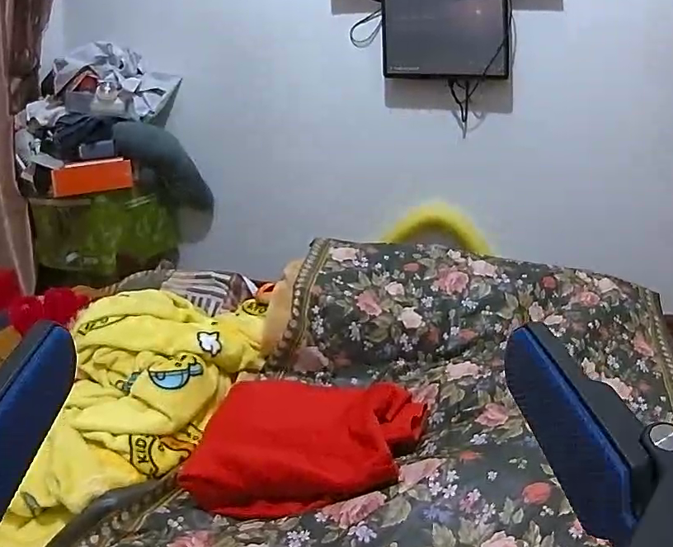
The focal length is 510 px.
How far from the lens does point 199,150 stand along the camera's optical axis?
1872mm

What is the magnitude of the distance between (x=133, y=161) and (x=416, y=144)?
3.137ft

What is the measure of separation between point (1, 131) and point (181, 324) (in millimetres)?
1406

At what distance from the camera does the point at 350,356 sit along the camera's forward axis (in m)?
0.800

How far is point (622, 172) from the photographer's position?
141.2cm

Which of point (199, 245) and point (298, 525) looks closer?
point (298, 525)

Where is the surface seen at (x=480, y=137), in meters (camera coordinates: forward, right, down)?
(1.529, 0.463, -0.416)

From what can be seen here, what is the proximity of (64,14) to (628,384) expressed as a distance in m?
2.460

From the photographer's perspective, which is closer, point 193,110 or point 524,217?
point 524,217

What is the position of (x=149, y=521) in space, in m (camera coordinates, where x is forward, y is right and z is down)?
(0.506, -0.201, 0.292)

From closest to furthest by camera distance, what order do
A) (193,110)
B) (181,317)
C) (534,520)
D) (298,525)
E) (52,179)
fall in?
(534,520), (298,525), (181,317), (52,179), (193,110)

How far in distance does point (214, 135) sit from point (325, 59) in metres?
0.525

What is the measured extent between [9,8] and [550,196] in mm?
2141

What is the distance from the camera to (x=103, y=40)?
184.1 centimetres

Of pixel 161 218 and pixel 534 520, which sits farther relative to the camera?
pixel 161 218

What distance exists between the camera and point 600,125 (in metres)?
1.387

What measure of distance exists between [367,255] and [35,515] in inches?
27.38

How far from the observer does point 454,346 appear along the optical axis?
2.651 ft

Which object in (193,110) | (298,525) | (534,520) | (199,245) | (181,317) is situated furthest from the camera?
(199,245)

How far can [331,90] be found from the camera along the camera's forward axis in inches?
64.23

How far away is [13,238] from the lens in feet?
5.351

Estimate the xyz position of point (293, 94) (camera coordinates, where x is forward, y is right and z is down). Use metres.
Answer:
(1.676, -0.146, -0.615)

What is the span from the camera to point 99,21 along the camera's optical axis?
1.821 meters
